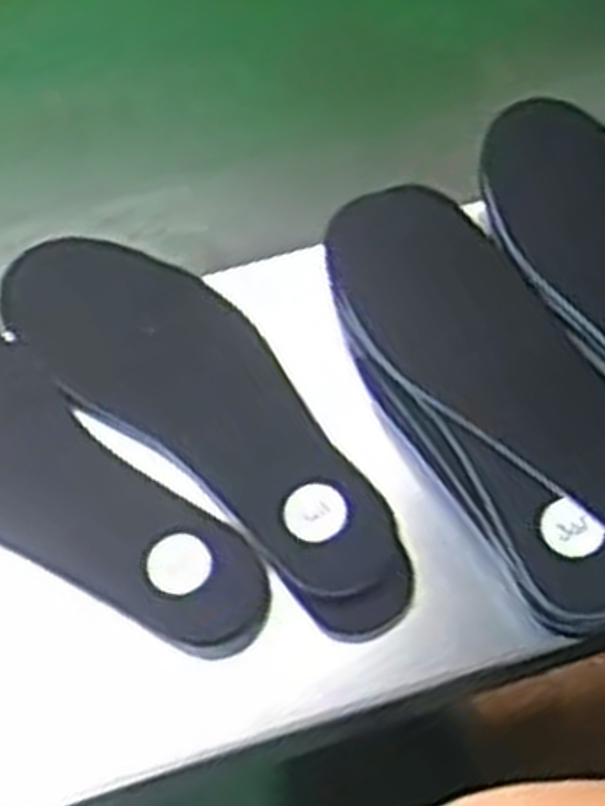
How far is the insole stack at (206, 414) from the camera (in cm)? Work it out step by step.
Edge pixels: (24, 252), (410, 604)
Physical size ~ 25.2 cm
Apparent size = sqrt((410 - 24)**2 + (604 - 252)**2) = 522 px
Focal length ~ 1410 px
Depth = focal length * physical size / apparent size = 1410 * 25.2 / 522 = 68.1 cm
